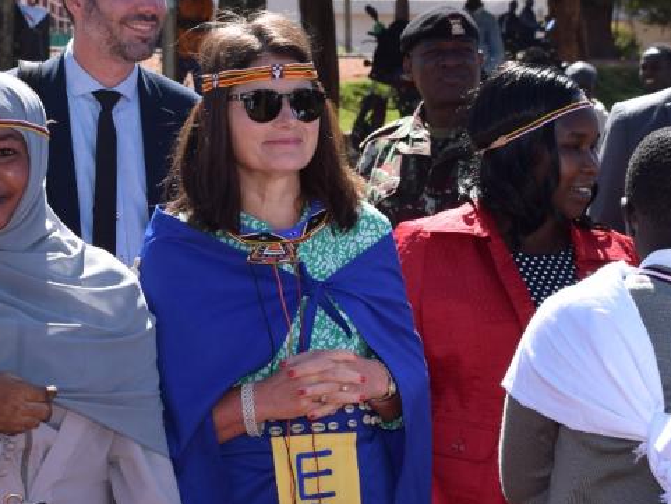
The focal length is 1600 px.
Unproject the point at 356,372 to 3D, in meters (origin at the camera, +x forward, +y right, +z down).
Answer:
(3.45, 0.04, 0.26)

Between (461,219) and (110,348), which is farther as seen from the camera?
(461,219)

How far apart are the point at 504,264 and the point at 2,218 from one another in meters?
1.25

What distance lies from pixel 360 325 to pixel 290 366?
0.23 metres

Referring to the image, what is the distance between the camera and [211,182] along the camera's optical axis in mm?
3636

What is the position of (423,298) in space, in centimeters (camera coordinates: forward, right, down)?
(397, 22, 11)

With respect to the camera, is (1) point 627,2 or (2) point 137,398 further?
(1) point 627,2

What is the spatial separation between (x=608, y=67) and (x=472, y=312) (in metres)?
21.0

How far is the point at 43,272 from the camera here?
3433 millimetres

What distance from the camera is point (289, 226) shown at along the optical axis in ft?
12.1

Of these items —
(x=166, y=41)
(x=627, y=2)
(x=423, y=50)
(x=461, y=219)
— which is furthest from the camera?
(x=627, y=2)

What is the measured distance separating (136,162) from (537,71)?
1.23m

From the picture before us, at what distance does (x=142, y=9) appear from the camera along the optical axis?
14.9 feet

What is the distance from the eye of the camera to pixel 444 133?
531 cm

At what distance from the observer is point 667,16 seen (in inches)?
851

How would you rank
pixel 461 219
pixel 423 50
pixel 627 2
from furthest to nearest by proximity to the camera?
1. pixel 627 2
2. pixel 423 50
3. pixel 461 219

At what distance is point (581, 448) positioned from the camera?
327 centimetres

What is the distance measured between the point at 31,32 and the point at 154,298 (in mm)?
12310

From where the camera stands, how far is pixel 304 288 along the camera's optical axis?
3.61 metres

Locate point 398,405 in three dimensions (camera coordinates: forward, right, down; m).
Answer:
(3.58, 0.14, 0.34)

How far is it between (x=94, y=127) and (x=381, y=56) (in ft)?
9.60

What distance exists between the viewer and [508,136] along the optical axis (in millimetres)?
3981

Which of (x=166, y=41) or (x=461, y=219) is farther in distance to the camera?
(x=166, y=41)
